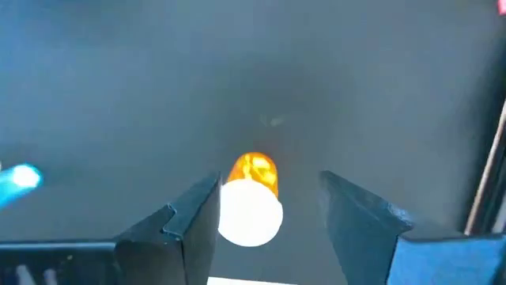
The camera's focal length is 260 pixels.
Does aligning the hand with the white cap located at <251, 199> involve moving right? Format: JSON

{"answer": false}

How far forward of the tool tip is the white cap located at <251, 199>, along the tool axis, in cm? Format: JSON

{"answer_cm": 4.8}

